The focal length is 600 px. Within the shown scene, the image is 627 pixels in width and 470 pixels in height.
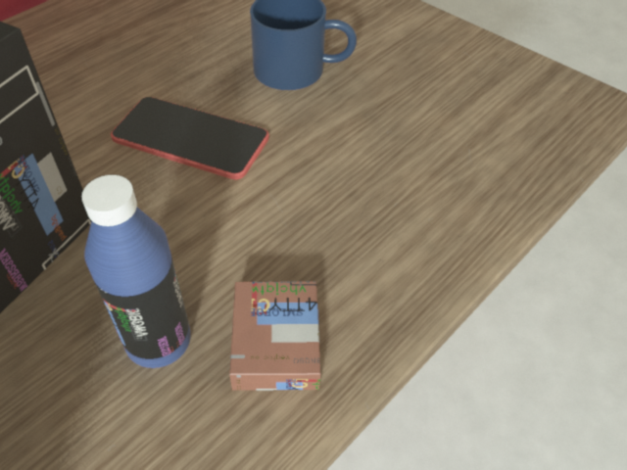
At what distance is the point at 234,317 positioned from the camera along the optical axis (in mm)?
472

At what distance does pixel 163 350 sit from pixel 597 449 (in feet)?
3.504

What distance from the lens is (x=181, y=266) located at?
53.5 centimetres

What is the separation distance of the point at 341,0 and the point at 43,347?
23.57 inches

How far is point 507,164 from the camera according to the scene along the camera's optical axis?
630 mm

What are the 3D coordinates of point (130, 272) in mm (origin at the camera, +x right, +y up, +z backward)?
(-117, -24, -375)

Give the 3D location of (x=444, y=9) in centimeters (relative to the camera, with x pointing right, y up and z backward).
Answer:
(47.6, 82.5, -222.0)

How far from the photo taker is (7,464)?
16.53 inches

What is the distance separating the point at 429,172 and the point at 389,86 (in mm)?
144

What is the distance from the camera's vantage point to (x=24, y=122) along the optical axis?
1.444 feet

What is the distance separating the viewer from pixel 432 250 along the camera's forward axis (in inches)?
21.89

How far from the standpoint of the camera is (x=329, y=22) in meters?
0.669

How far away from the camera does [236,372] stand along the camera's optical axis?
442mm

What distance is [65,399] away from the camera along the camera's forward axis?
452mm

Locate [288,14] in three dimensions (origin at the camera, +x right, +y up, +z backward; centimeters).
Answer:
(-3.0, 26.3, -71.2)

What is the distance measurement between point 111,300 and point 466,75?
0.512 metres
